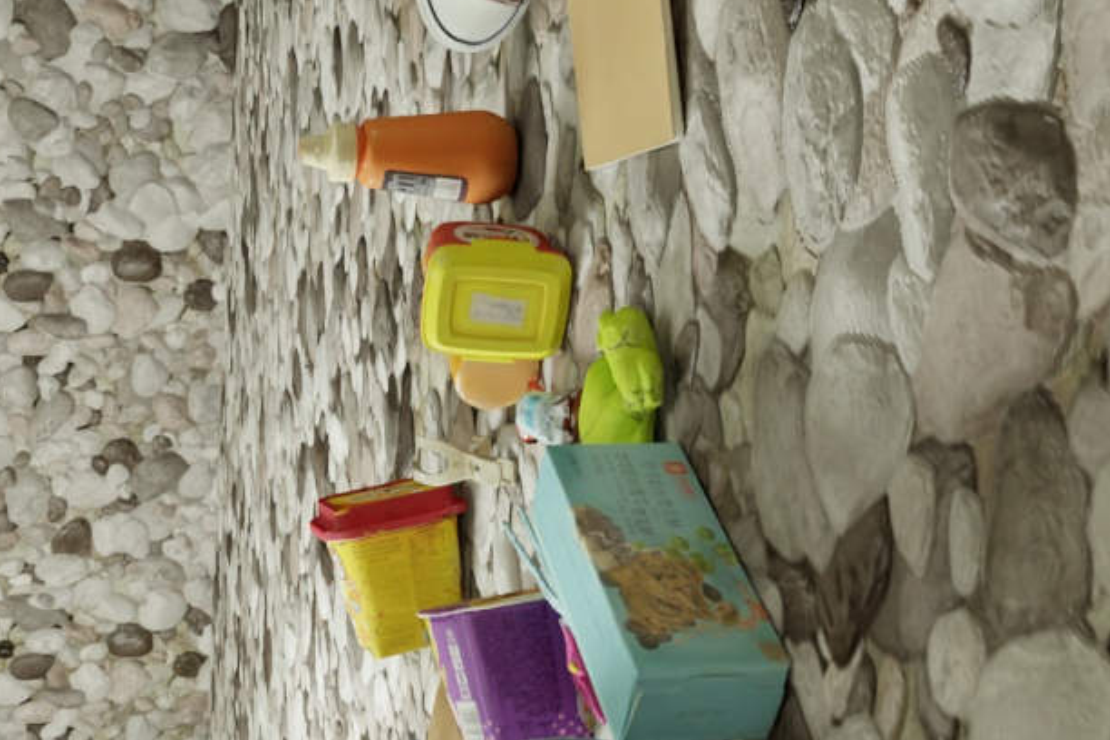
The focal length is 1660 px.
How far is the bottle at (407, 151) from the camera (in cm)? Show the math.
Opposite edges: (297, 155), (519, 155)
Real span parallel to the image plane ~ 15.4 cm
Span in the image = 519 - 297 = 222 px
Depth = focal length * real span / span in the image = 1660 * 15.4 / 222 = 115.2 cm
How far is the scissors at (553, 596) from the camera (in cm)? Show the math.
Opposite edges: (510, 505), (604, 735)
Real span parallel to the image plane ~ 13.1 cm
Span in the image = sqrt((604 - 510)**2 + (735 - 505)**2) = 248 px
Depth = focal length * real span / span in the image = 1660 * 13.1 / 248 = 87.7 cm
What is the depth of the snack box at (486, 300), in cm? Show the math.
Opposite edges: (421, 293), (572, 293)
Real span parallel to the image plane ~ 9.6 cm
Span in the image = 572 - 421 = 151 px
Depth = focal length * real span / span in the image = 1660 * 9.6 / 151 = 105.5 cm
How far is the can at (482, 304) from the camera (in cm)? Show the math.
Opposite edges: (490, 222), (490, 410)
Real span parallel to the image plane ~ 12.9 cm
Span in the image = 410 - 222 = 188 px
Depth = focal length * real span / span in the image = 1660 * 12.9 / 188 = 113.9 cm
